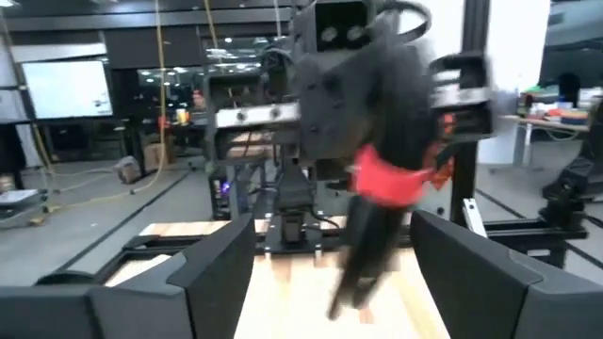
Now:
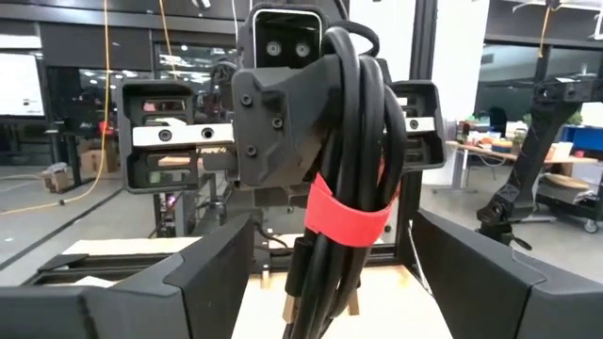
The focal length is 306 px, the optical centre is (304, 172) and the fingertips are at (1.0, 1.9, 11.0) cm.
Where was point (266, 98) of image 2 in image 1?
[325, 80]
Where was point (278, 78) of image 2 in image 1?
[336, 61]
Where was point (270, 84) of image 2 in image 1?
[330, 66]
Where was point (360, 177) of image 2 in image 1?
[405, 146]
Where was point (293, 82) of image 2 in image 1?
[349, 63]
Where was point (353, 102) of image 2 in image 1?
[401, 79]
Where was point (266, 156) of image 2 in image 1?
[326, 131]
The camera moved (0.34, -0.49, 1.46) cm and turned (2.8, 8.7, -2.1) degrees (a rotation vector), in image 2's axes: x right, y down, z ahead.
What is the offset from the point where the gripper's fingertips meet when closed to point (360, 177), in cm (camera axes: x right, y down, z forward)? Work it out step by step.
Same point in image 1: (405, 146)
Lens distortion: small
Corrected for the turn = (405, 146) rotated by (-2.8, -8.7, 2.1) degrees = (356, 164)
Shift in y = 164 - 177 = -13 px
Pixels from centre = 164 - 172 = -8 px
Depth = (focal length * move down - pixels from centre * move ahead) / shift = (306 * (-0.49) - (-8) * 1.46) / (-13) = (-149.94 - (-11.68)) / (-13) = -138.26 / (-13) = 10.6 cm
Right of the camera = (x - centre x) * depth / focal length = (360 - 304) * 10.6 / 306 = 1.9 cm
Down from the camera = (y - centre y) * depth / focal length = (177 - 172) * 10.6 / 306 = 0.2 cm
From the fingertips = (right, down, depth) - fingertips = (1.9, 0.2, 10.6) - (1.0, 1.9, 11.0) = (0.9, -1.7, -0.4) cm
Would closing now pinch that exact spot? maybe
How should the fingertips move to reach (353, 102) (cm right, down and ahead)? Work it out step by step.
Same point in image 1: (401, 79)
Lens distortion: small
Corrected for the turn = (401, 79) rotated by (-2.8, -8.7, 2.1) degrees = (354, 101)
Shift in x = 354 - 353 = 1 px, too small to triangulate
Estimated depth ~ 9.4 cm
Right of the camera = (x - centre x) * depth / focal length = (353 - 304) * 9.4 / 306 = 1.5 cm
Down from the camera = (y - centre y) * depth / focal length = (102 - 172) * 9.4 / 306 = -2.2 cm
From the fingertips = (right, down, depth) - fingertips = (1.5, -2.2, 9.4) - (1.0, 1.9, 11.0) = (0.5, -4.1, -1.6) cm
Would closing now pinch that exact spot? no
